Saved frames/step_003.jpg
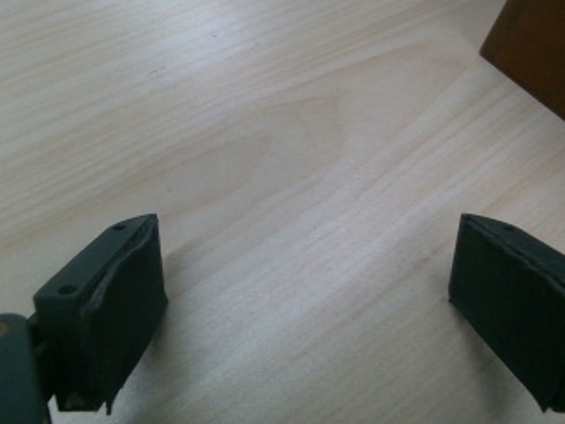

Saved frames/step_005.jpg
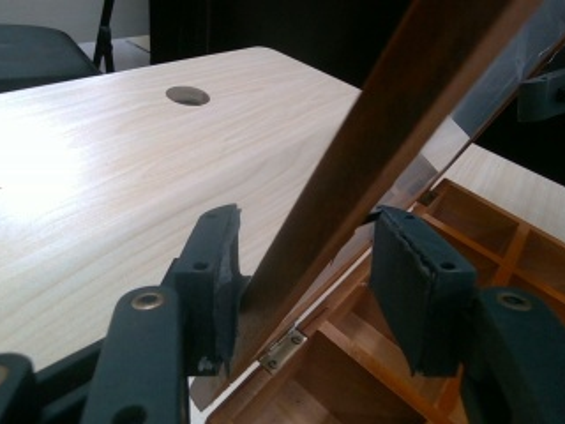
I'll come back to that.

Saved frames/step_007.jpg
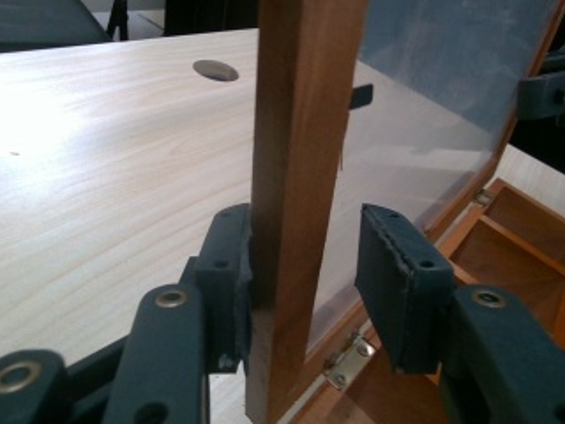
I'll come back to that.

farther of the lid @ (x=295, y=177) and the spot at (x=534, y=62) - The spot at (x=534, y=62)
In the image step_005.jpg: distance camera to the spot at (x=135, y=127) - 35.7cm
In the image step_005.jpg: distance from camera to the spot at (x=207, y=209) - 29.5cm
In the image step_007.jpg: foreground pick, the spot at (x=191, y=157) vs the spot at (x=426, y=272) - The spot at (x=426, y=272)
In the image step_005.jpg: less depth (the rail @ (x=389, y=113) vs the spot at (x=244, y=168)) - The rail @ (x=389, y=113)
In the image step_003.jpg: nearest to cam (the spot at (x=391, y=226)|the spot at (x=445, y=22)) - The spot at (x=391, y=226)
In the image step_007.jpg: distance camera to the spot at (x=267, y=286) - 7.5cm
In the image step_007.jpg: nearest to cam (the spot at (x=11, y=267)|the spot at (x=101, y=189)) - The spot at (x=11, y=267)
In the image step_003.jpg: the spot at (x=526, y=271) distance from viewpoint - 7.0cm
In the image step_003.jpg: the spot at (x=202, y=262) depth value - 10.9cm
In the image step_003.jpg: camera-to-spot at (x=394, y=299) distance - 10.6cm
